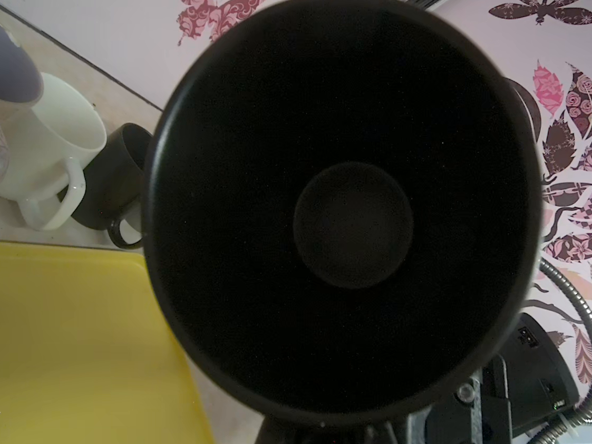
Input: If the robot kept only the left half of the image, would the part of the yellow tray @ (5, 412) still be visible?
Output: Yes.
Input: To hide the part of the yellow tray @ (5, 412), which half of the photo should you cover, the right or left?
Output: Left.
Input: If the black mug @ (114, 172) were moved farther out on its current side of the gripper, which way would it go in the image, left or right?
Output: Left.
Input: Is it false that the black mug sits right of the photo's centre?
Output: Yes.
